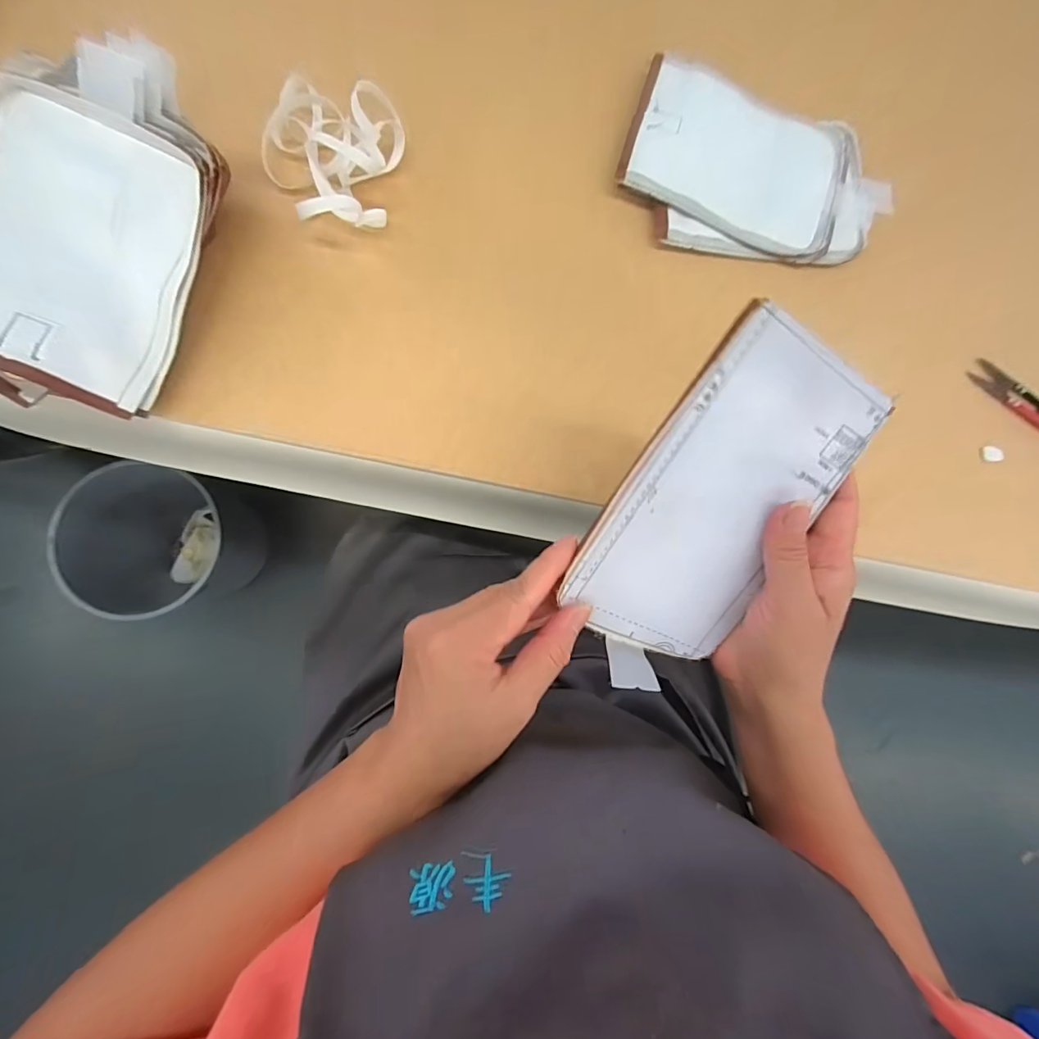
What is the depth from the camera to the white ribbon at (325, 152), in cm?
35.7
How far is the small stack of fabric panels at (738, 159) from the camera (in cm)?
39.9
